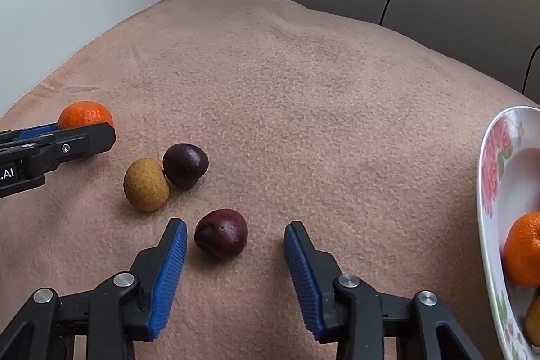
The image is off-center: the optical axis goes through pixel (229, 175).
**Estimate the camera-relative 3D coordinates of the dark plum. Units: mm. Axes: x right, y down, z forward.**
(-25, 4, 143)

